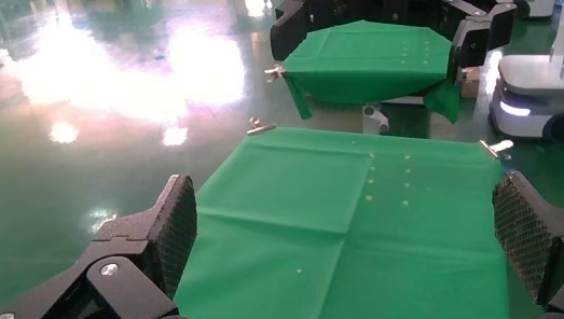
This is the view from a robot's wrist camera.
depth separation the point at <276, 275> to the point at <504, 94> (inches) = 44.3
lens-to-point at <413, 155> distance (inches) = 42.0
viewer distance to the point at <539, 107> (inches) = 73.1
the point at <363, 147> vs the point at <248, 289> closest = point at <248, 289>
